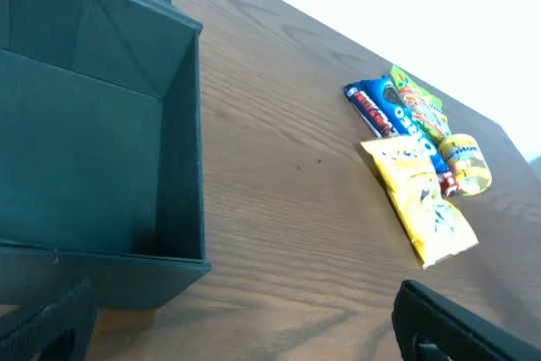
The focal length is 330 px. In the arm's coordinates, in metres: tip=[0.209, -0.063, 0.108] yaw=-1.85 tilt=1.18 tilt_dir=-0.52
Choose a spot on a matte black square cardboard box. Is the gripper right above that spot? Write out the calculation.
Matte black square cardboard box: at (60, 136)
Where the gripper would land: (131, 356)
Offset right in the image ≈ -0.077 m
Offset up in the image ≈ 0.128 m
Image right, in the arm's axes = (cos(yaw), sin(yaw)) = (cos(-1.85), sin(-1.85)) = (-0.276, -0.961)
Image up, in the arm's axes = (-sin(yaw), cos(yaw)) = (0.961, -0.276)
Move = offset right · image right + offset up · image up = -0.077 · (-0.276, -0.961) + 0.128 · (0.961, -0.276) = (0.144, 0.039) m
New position = tip + move = (0.209, -0.063) + (0.144, 0.039) = (0.353, -0.024) m
Distance to move = √(0.144² + 0.039²) = 0.149 m
Lined up (within 0.02 m)? 0.149 ≥ 0.02, so no
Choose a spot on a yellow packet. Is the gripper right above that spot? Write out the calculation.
Yellow packet: at (436, 225)
Where the gripper would land: (131, 356)
Offset right in the image ≈ 0.302 m
Offset up in the image ≈ 0.153 m
Image right, in the arm's axes = (cos(yaw), sin(yaw)) = (cos(-1.85), sin(-1.85)) = (-0.276, -0.961)
Image up, in the arm's axes = (-sin(yaw), cos(yaw)) = (0.961, -0.276)
Move = offset right · image right + offset up · image up = 0.302 · (-0.276, -0.961) + 0.153 · (0.961, -0.276) = (0.064, -0.332) m
New position = tip + move = (0.209, -0.063) + (0.064, -0.332) = (0.273, -0.395) m
Distance to move = √(0.064² + (-0.332)²) = 0.338 m
Lined up (within 0.02 m)? 0.338 ≥ 0.02, so no
